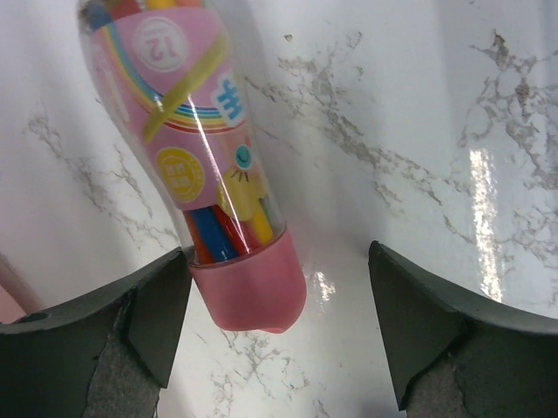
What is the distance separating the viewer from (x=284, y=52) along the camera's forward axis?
0.444 feet

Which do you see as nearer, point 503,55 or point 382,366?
point 503,55

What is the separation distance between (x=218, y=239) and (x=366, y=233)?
69 mm

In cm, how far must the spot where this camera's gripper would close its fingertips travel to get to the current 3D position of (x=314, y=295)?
3.1

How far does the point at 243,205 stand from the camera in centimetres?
11.5

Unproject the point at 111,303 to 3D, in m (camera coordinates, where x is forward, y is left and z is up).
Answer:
(0.085, 0.043, -0.023)

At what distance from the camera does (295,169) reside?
148 millimetres

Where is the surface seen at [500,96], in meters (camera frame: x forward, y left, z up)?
(0.126, -0.081, 0.043)

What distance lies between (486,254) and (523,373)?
3.94 inches

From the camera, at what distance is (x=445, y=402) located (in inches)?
3.19

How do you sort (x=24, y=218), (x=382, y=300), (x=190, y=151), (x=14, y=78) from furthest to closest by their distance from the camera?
(x=24, y=218), (x=14, y=78), (x=382, y=300), (x=190, y=151)

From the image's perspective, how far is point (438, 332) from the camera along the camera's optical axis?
0.274 ft

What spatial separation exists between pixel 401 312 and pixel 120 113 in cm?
11.0

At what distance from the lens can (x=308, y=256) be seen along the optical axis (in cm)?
15.9

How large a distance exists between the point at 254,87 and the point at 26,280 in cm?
17.2

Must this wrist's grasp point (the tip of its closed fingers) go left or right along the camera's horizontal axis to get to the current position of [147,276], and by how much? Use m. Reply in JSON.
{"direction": "left", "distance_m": 0.040}

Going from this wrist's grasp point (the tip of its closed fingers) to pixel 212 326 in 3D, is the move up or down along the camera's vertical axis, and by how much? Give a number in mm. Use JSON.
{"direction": "down", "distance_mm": 43}

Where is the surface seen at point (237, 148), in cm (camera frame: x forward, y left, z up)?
(11.2, 1.5, 2.0)

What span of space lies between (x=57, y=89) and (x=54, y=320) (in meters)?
0.131

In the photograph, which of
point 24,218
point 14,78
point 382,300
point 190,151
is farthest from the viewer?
point 24,218

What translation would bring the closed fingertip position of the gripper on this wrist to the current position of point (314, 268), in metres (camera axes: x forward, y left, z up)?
(0.011, -0.016, -0.009)

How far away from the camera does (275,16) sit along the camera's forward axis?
0.434 feet

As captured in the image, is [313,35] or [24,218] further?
[24,218]

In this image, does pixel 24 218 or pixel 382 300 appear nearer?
pixel 382 300

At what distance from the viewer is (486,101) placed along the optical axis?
127 millimetres

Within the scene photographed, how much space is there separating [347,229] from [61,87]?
0.482ft

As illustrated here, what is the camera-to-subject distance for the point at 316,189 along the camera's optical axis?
149 mm
